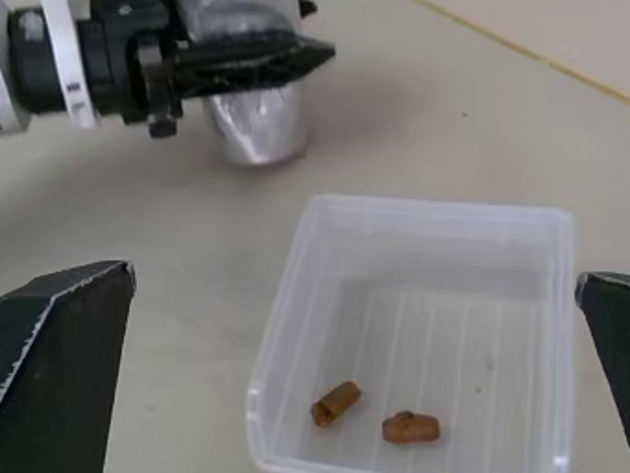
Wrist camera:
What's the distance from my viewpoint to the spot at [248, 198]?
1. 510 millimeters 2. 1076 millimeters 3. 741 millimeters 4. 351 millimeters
4
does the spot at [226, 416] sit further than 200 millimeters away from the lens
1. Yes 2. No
1
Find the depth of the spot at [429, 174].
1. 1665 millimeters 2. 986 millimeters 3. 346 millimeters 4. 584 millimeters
3
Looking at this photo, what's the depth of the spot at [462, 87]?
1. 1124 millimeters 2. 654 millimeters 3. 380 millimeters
3
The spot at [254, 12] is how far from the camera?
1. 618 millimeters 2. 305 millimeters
2
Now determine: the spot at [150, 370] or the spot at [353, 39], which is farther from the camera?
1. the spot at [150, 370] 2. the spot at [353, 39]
2
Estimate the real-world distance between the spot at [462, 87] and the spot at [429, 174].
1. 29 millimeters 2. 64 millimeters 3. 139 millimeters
2
